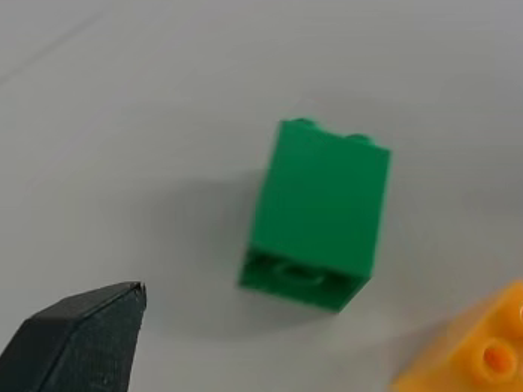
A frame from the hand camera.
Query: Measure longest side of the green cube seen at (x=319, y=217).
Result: 1.9 inches.
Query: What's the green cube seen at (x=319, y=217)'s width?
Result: 1.2 inches.
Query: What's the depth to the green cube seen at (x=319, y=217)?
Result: 5.8 inches.
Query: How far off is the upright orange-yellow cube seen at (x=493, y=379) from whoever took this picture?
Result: 5.2 inches.
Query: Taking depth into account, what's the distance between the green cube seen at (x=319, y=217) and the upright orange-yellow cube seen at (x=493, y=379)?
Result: 2.2 inches.
